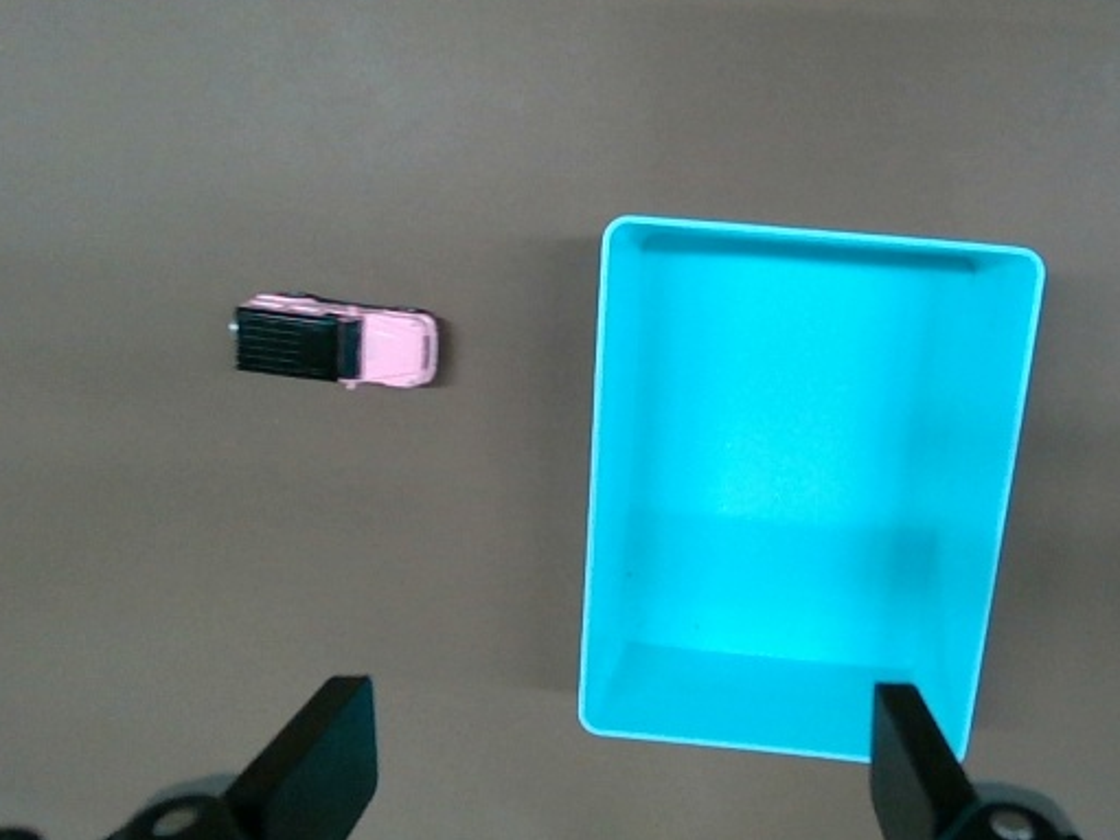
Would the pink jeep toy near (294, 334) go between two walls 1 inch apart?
no
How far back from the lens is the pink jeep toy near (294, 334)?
Roughly 50.8 centimetres.
